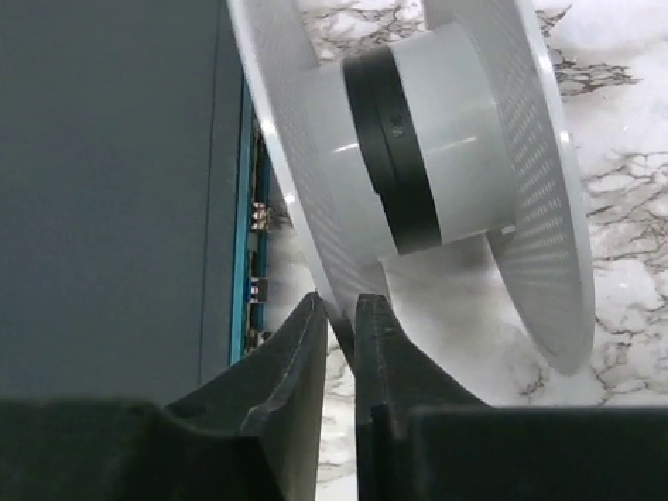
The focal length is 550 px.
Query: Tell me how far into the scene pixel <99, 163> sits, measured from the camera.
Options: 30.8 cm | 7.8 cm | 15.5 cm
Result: 30.8 cm
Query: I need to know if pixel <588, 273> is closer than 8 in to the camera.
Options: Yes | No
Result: Yes
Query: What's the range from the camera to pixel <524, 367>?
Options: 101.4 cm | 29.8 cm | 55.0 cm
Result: 29.8 cm
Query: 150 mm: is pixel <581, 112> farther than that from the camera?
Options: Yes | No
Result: Yes
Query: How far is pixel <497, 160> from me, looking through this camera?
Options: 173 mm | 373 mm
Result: 173 mm
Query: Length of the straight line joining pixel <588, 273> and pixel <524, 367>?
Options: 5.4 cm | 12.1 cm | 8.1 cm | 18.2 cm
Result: 18.2 cm
